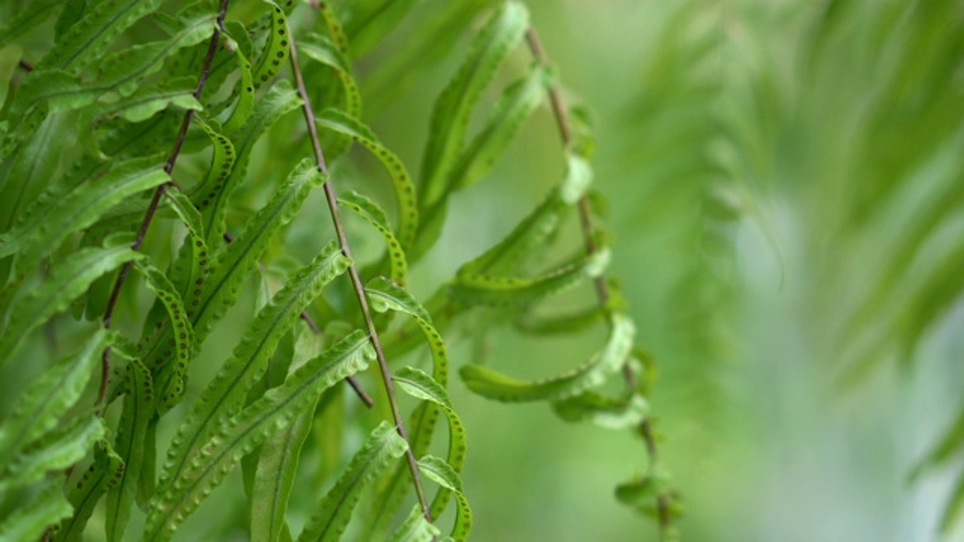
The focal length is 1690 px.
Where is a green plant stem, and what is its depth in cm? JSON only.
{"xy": [589, 249], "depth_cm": 46.8}
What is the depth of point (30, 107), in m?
0.362
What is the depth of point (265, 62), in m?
0.389
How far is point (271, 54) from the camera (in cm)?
38.7
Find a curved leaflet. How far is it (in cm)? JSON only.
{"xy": [249, 360], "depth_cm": 35.8}
